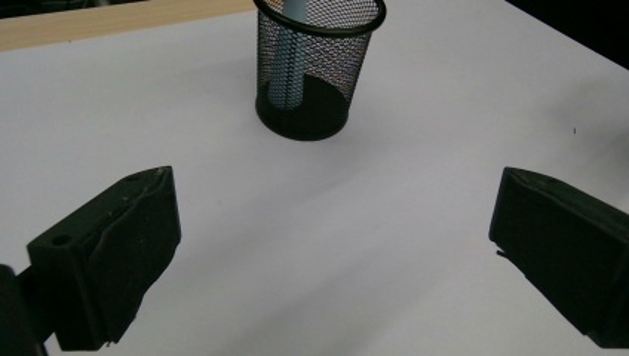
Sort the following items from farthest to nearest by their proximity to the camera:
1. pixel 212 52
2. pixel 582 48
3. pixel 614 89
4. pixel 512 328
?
pixel 582 48 → pixel 614 89 → pixel 212 52 → pixel 512 328

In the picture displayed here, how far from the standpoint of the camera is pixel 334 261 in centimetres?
20.9

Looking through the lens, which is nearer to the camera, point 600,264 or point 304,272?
point 600,264

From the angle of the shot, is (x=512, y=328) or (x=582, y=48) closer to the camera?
(x=512, y=328)

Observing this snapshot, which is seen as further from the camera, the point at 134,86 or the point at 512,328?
the point at 134,86

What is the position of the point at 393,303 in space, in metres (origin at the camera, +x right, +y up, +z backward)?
(0.049, -0.077, -0.198)

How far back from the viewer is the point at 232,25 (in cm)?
35.7

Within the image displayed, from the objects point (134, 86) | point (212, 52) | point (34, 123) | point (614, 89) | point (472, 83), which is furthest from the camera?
point (614, 89)

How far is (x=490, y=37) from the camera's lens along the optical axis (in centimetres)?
43.1

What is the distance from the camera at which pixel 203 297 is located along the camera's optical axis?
0.18 m

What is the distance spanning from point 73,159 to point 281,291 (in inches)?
6.82

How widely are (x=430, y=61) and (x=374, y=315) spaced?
0.30 metres

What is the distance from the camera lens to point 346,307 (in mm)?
192

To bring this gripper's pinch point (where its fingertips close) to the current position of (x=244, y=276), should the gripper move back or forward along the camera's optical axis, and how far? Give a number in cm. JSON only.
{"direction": "forward", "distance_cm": 8.3}

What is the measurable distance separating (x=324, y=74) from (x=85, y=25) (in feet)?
0.98

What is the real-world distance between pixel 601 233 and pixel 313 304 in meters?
0.15

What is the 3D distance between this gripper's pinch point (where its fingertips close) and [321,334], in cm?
11.1

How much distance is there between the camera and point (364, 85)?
327 mm

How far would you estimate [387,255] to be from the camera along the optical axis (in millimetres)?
217

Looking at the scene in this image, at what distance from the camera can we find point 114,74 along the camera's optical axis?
28.2cm

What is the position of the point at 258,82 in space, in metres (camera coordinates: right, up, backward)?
(-0.044, 0.077, -0.258)

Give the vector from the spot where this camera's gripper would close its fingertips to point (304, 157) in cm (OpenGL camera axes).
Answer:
(-1.7, 1.8, -14.6)

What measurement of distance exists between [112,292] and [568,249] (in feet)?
0.32

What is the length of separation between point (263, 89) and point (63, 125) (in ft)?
0.50

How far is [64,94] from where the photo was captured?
10.24 inches

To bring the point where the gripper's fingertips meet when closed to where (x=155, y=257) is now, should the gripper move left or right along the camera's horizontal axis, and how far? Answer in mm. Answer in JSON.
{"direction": "left", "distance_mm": 49}

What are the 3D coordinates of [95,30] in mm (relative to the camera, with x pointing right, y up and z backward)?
(-235, 159, -343)
